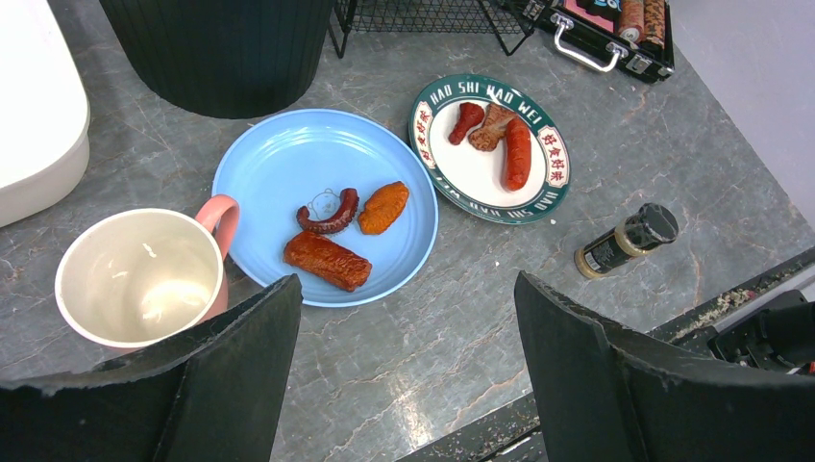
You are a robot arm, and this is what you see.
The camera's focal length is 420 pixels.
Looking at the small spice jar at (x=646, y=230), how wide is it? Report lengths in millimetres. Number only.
35
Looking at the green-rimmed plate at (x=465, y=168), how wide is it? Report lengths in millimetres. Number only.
197
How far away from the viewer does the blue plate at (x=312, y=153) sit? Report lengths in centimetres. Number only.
41
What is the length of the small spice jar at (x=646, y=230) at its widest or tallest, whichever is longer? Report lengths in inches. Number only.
4
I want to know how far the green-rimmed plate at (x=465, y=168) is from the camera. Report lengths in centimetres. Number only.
46
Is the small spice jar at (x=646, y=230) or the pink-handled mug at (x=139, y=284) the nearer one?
pink-handled mug
